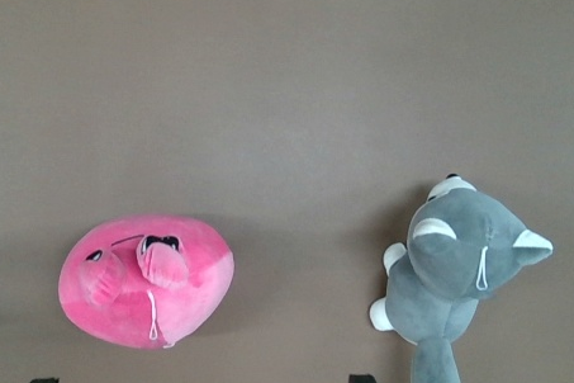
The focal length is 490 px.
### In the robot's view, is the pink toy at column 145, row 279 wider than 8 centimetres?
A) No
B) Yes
B

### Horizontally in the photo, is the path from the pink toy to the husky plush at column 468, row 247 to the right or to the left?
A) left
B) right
B

